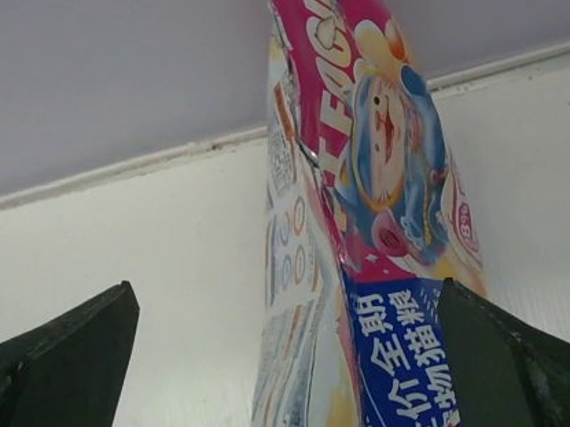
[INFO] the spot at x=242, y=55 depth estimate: 47cm
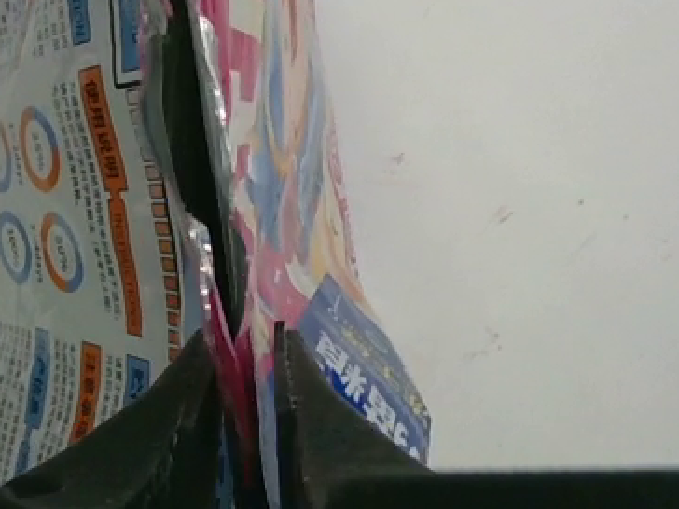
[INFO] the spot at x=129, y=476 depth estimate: 8cm
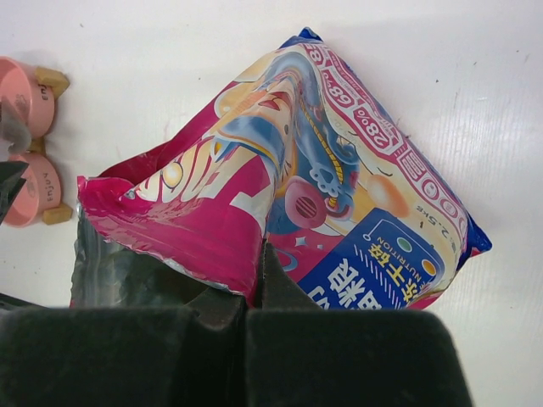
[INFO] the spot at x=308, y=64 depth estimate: 29cm
